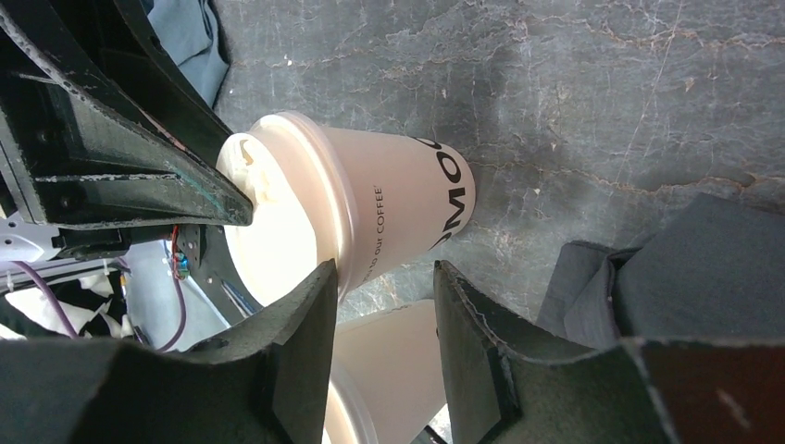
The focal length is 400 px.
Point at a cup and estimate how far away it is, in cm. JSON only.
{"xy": [380, 187], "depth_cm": 16.2}
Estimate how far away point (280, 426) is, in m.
0.066
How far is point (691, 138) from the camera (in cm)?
16.0
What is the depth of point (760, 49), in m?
0.143
